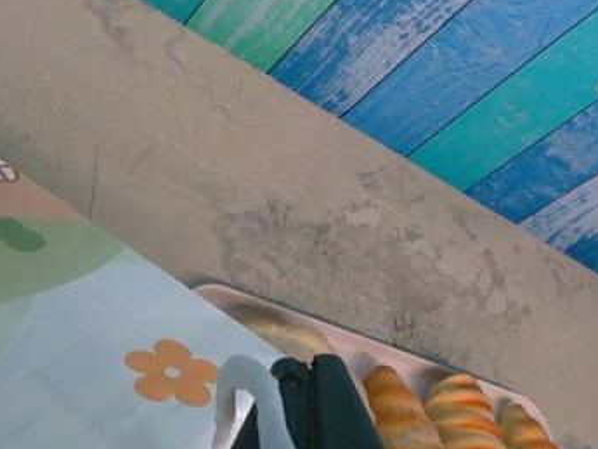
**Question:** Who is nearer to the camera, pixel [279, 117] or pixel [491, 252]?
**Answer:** Pixel [279, 117]

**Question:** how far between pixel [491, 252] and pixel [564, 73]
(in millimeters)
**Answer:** 203 mm

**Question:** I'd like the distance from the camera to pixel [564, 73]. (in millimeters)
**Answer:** 653 mm

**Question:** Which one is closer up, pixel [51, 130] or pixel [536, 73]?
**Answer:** Pixel [51, 130]

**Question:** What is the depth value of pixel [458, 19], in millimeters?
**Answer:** 608 mm

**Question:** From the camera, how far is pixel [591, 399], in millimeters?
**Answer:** 723 mm

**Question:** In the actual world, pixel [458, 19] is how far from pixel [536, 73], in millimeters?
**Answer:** 106 mm

